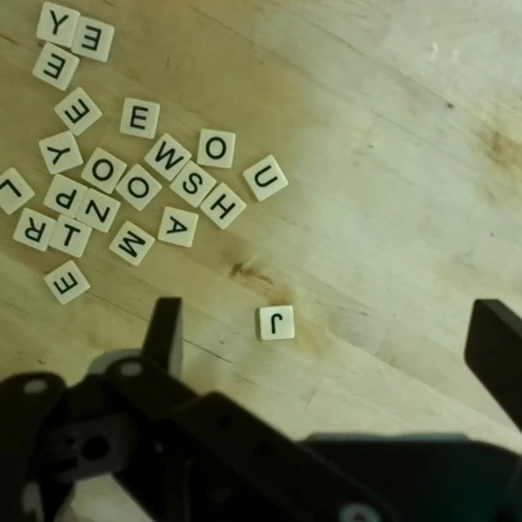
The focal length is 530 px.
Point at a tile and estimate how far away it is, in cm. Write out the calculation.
Location: (139, 187)
Edge pixels: (124, 174), (151, 199)
Size in pixels = sqrt((151 - 124)^2 + (199 - 174)^2) = 37 px
Actual size: about 1.9 cm
Depth = focal length * actual size / size in pixels = 530 * 1.9 / 37 = 27.2 cm
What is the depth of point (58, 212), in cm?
28.7
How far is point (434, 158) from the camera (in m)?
0.288
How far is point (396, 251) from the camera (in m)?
0.294
